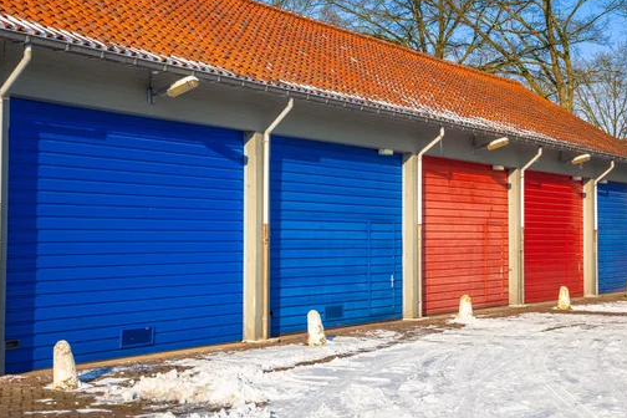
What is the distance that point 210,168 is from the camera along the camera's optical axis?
11.7 metres

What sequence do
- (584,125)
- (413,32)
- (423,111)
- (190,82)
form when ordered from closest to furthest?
(190,82)
(423,111)
(584,125)
(413,32)

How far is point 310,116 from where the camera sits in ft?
43.3

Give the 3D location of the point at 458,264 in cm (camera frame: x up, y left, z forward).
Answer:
(-113, -297, 1696)

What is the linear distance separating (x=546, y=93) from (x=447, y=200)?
1947 cm

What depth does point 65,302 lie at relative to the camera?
9.76 metres

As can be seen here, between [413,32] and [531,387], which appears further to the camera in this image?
[413,32]

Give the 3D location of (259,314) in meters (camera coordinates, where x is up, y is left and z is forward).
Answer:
(-1.54, 0.79, 12.16)

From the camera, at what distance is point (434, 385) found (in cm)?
847

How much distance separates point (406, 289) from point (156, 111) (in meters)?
6.54

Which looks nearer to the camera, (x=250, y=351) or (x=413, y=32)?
(x=250, y=351)

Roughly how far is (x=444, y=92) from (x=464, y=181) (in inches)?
97.2

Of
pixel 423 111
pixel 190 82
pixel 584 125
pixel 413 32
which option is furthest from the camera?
pixel 413 32

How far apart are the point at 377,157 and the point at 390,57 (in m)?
5.46

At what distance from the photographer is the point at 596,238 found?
22037 mm

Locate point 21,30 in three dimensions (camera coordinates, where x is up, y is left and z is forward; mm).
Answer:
(1812, 2961, 8439)

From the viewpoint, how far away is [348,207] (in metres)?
14.2

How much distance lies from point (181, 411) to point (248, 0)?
11474mm

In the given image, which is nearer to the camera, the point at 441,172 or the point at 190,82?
the point at 190,82

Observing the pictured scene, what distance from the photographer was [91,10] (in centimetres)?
1107

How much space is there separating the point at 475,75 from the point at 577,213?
5230 mm

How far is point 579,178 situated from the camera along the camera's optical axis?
2145 cm

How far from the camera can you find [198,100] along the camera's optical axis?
37.3 feet
